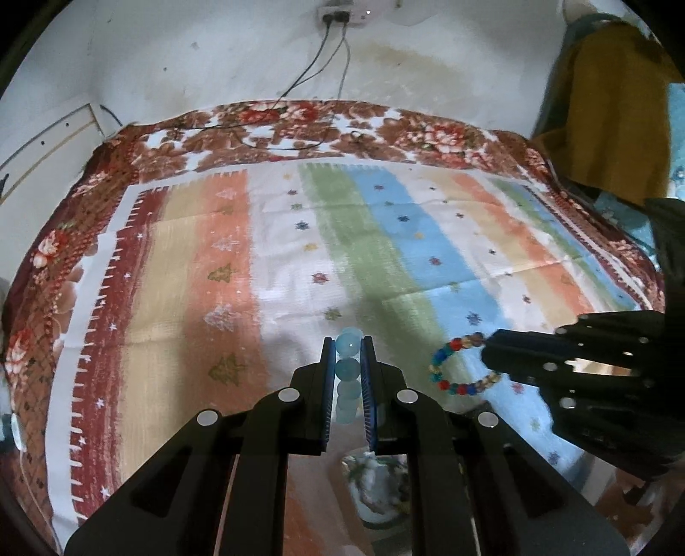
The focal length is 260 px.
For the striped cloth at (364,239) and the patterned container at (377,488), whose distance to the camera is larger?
The striped cloth.
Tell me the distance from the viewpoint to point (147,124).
64.4 cm.
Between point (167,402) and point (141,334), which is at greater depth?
Point (141,334).
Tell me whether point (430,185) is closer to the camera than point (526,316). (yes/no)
No.
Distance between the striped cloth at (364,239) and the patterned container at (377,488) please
34.9 cm.
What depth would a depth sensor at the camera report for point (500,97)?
88.3 cm.
